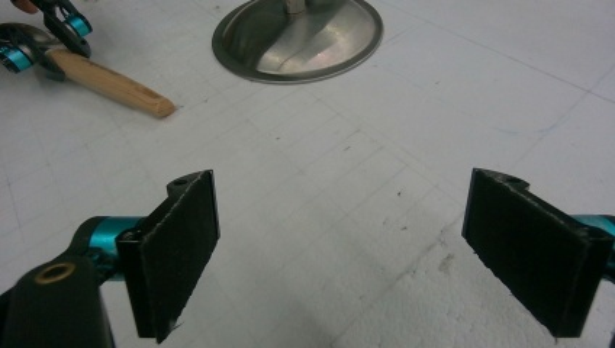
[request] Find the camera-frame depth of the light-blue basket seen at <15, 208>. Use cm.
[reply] I can't see the light-blue basket here.
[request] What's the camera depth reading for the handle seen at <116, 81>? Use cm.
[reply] The camera is 22.7 cm from the handle seen at <116, 81>.
